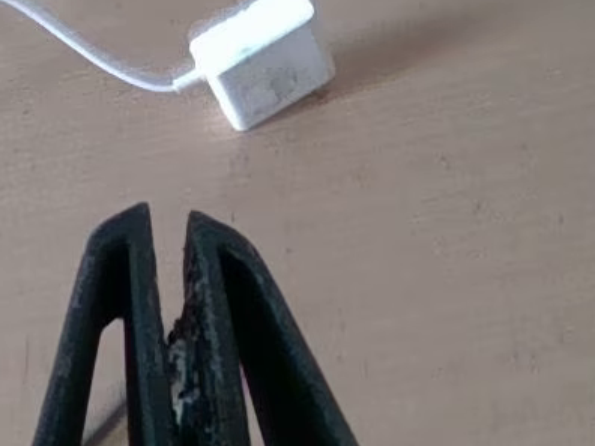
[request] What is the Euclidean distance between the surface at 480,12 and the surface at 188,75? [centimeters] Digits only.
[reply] 16.3
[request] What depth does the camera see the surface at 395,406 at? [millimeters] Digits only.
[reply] 393
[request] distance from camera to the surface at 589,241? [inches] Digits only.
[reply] 18.0
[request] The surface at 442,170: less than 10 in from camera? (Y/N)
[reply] N.
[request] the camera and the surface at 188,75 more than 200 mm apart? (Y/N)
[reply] Y.
